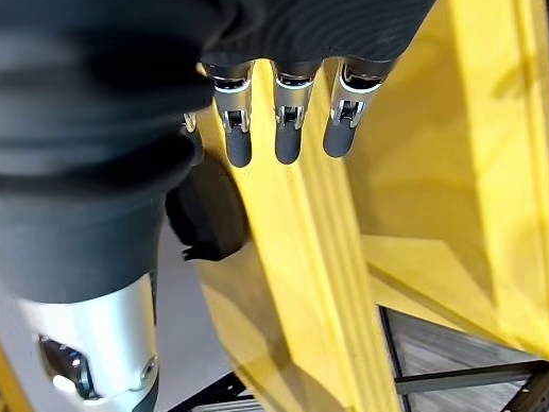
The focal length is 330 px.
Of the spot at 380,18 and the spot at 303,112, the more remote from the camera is the spot at 303,112.
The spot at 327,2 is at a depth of 68 mm.
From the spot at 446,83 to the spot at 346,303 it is 367 mm.
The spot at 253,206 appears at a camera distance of 300 mm.
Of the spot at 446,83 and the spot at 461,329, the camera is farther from the spot at 461,329.
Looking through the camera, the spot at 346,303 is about 250 mm away.
